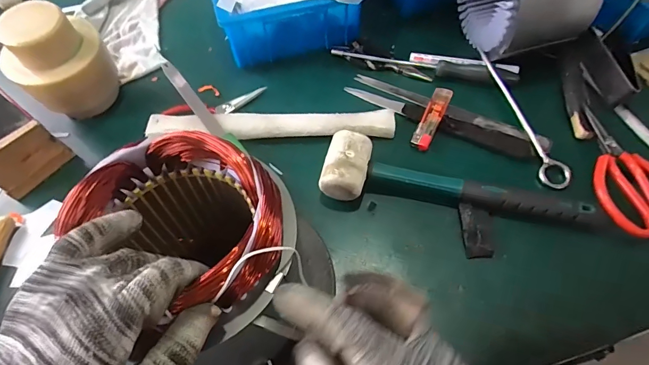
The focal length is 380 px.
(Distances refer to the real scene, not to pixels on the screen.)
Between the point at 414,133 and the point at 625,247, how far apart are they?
23.9cm

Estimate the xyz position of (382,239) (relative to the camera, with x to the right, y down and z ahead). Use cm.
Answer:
(6.2, 6.1, 41.2)

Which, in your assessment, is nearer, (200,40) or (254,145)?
(254,145)

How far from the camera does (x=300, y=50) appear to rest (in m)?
0.554

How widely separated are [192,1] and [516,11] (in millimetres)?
506

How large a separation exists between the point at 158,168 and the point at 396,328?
0.677ft

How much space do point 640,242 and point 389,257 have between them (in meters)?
0.241

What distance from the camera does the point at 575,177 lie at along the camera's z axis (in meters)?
0.425

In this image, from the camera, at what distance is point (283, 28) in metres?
0.519

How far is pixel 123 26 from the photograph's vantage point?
60.9 centimetres

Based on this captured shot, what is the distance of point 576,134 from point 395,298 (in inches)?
15.00

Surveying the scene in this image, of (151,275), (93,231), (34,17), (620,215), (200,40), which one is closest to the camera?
(151,275)

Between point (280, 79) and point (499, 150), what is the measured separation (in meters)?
0.303

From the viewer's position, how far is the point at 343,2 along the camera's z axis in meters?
0.495

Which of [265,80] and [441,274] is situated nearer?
[441,274]

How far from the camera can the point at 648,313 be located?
0.339 meters

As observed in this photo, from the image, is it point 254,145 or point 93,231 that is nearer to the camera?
point 93,231

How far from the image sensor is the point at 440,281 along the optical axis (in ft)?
1.254

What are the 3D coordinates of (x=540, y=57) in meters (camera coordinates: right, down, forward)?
(0.288, -0.166, 0.513)

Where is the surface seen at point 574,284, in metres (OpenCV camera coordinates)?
(0.236, 0.097, 0.363)

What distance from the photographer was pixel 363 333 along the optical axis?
167mm

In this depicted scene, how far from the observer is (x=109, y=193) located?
0.873 ft

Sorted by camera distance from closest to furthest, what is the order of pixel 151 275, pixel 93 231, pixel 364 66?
1. pixel 151 275
2. pixel 93 231
3. pixel 364 66
